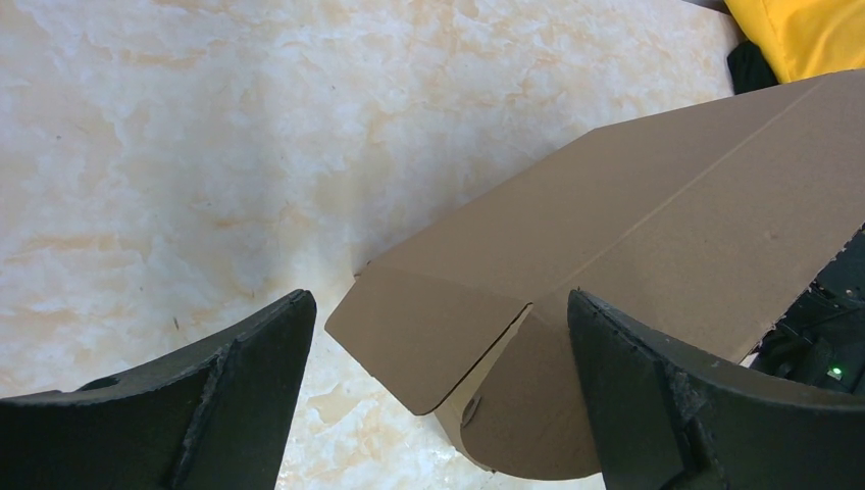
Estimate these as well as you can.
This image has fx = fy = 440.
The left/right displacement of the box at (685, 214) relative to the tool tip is 10.2 cm to the right.
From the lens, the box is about 18.2 cm away.
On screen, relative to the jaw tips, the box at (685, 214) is higher.
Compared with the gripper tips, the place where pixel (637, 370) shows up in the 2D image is lower.
